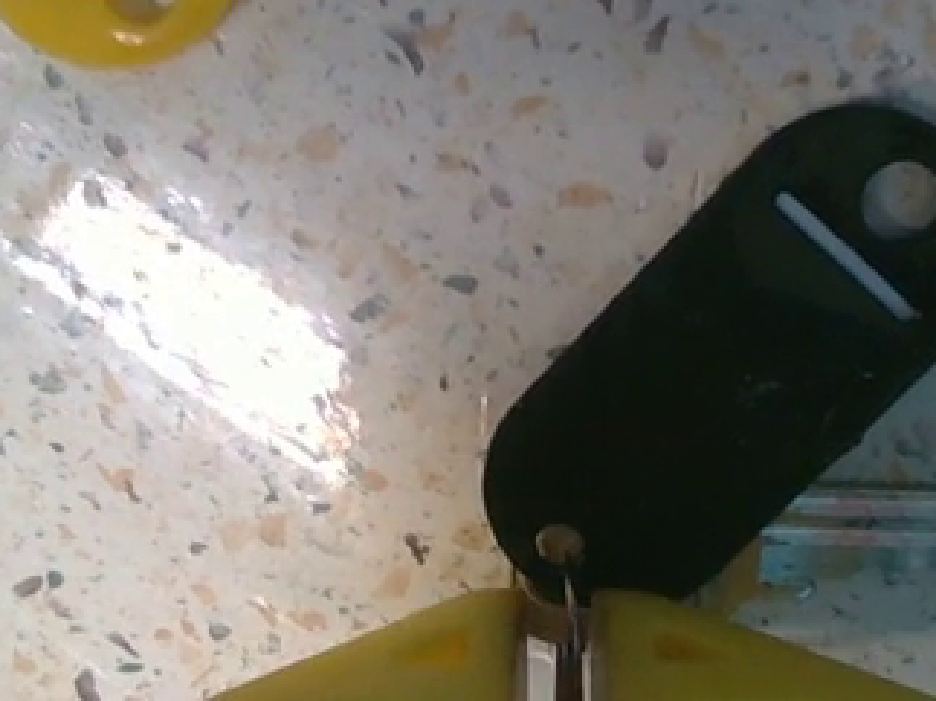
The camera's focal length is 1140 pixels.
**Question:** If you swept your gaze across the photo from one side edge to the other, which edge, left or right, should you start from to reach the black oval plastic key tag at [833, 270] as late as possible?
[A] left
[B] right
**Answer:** [A] left

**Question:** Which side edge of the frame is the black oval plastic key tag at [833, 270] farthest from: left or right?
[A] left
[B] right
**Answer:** [A] left

